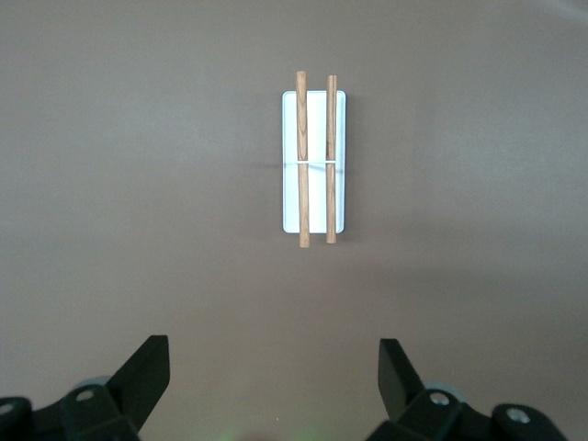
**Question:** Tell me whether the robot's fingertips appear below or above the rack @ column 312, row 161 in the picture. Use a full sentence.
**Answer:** In the picture, the robot's fingertips are below the rack @ column 312, row 161.

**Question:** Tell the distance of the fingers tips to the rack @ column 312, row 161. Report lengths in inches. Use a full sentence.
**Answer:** The rack @ column 312, row 161 sits 16.6 inches from the gripper's fingertips.

